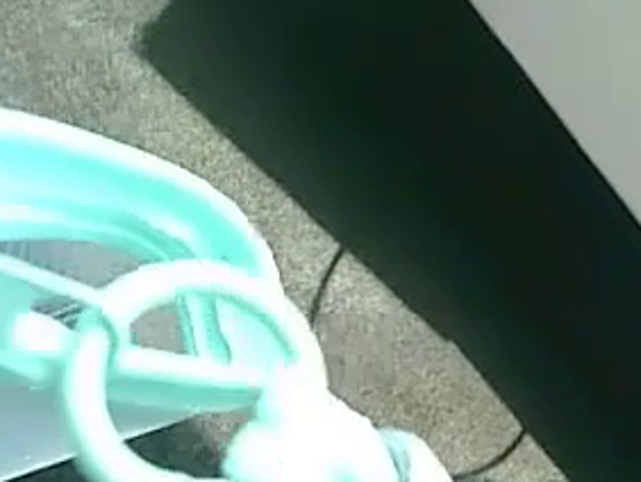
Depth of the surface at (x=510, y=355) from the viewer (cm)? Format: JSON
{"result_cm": 39.5}
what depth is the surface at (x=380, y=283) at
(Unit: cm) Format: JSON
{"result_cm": 38.6}
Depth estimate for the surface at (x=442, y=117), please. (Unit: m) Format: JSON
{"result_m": 0.420}
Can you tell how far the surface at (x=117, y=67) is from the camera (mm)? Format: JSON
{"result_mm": 379}
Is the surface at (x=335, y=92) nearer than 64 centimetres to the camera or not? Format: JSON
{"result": true}
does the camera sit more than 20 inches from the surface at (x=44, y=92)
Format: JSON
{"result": false}
